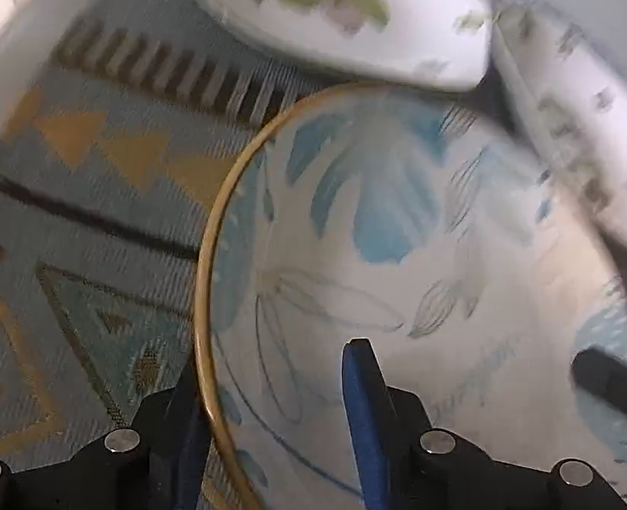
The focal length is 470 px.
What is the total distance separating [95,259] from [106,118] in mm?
55

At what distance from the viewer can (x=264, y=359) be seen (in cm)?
12.2

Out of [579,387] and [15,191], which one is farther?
[579,387]

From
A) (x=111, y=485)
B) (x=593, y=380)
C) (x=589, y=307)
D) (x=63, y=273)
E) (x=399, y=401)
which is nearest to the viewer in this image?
(x=111, y=485)

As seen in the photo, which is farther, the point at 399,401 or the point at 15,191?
the point at 15,191

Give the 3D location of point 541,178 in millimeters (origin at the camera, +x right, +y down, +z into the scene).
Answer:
(105, -34, 194)

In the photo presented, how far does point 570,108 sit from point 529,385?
0.226m

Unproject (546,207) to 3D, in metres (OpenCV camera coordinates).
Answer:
(0.106, -0.020, 0.193)

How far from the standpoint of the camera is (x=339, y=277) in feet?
0.496

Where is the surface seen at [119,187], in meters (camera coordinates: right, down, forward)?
(-0.065, -0.023, 0.147)

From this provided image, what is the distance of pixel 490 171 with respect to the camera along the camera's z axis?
189 mm

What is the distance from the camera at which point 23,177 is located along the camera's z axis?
0.437 ft

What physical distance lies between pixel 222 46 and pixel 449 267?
133 mm

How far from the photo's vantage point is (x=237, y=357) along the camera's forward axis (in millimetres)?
114

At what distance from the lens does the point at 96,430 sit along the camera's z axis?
117 mm

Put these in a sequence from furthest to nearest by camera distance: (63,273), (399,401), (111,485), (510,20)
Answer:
1. (510,20)
2. (63,273)
3. (399,401)
4. (111,485)

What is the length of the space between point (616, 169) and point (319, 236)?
0.848ft

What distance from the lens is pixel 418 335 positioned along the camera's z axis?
0.155 m

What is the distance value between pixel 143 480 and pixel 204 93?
14.7 centimetres

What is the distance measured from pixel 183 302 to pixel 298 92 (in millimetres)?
106

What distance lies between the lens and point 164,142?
0.525 feet

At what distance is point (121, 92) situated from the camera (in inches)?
6.30
